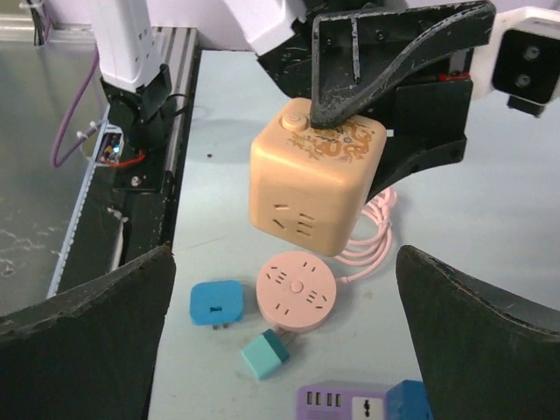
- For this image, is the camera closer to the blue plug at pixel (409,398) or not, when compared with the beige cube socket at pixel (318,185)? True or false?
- False.
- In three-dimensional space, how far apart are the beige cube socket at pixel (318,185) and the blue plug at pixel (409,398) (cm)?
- Approximately 28.7cm.
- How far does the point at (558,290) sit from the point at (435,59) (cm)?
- Approximately 47.3cm.
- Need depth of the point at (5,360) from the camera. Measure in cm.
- Approximately 6.2cm.
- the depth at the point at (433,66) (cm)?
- Approximately 24.4cm.
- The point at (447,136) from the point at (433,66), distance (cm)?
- Approximately 5.3cm.
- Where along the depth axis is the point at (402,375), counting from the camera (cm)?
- Approximately 45.0cm.
